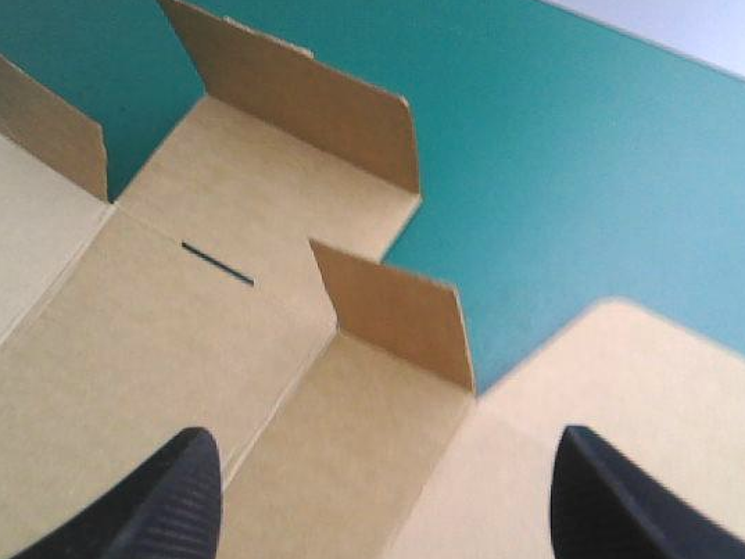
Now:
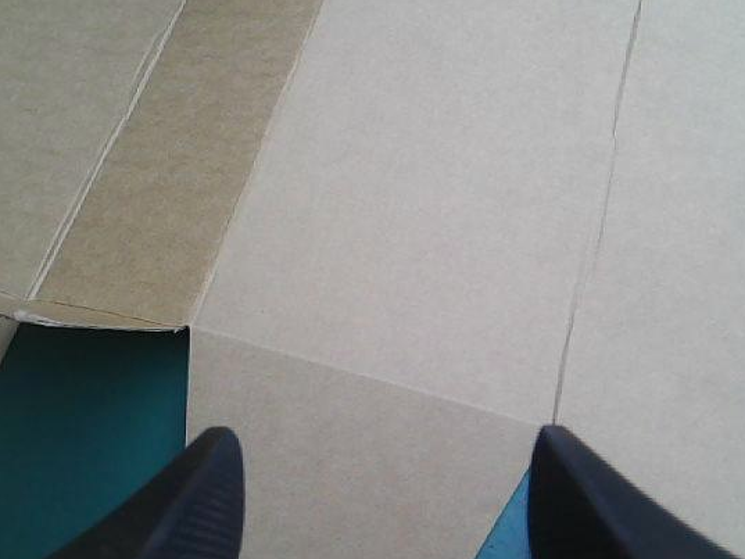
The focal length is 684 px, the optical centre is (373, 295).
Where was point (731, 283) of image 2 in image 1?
out of view
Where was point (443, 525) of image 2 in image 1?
out of view
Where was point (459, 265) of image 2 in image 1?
out of view
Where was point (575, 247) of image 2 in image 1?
out of view
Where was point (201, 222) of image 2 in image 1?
out of view
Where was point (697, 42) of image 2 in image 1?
out of view
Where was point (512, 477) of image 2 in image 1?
out of view
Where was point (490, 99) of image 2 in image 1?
out of view
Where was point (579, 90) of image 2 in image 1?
out of view
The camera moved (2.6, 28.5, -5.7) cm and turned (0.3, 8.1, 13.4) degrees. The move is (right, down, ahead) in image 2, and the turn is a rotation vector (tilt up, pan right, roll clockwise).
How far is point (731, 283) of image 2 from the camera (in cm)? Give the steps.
Match in image 1: out of view, so can't triangulate
Estimated depth: about 34.5 cm
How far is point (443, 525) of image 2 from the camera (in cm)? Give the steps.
Match in image 1: out of view, so can't triangulate
Estimated depth: about 30.8 cm
